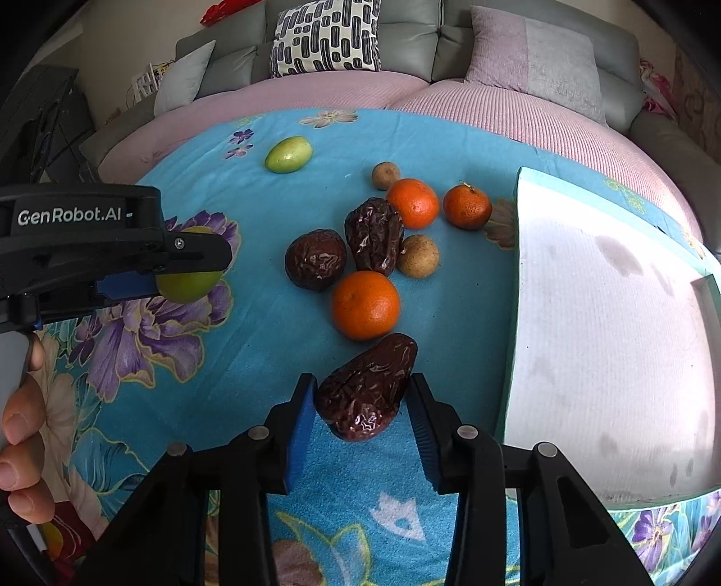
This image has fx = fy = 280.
does the spot at <541, 246> sit closer to the lens than the spot at <464, 103> does
Write 1 for yes and 0 for no.
Answer: 1
does the spot at <484, 101> sit closer to the lens than the spot at <375, 204> does
Write 1 for yes and 0 for no.
Answer: 0
does the spot at <417, 107> sit closer to the lens than the spot at <321, 341> does
Write 1 for yes and 0 for no.
Answer: 0
What's the depth of the spot at <148, 259> in this frame? Tell me briefly.
Answer: The spot at <148, 259> sits 8 cm from the camera.
